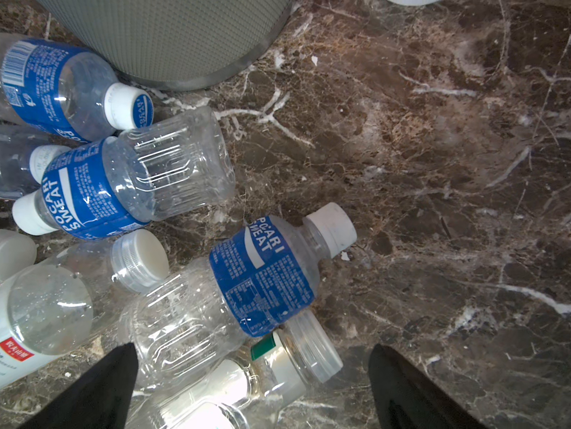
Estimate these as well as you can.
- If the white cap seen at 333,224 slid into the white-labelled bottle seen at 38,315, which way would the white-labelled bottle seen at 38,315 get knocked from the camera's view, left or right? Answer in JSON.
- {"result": "left"}
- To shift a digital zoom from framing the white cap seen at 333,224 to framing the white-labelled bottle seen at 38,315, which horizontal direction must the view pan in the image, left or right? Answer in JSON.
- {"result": "left"}
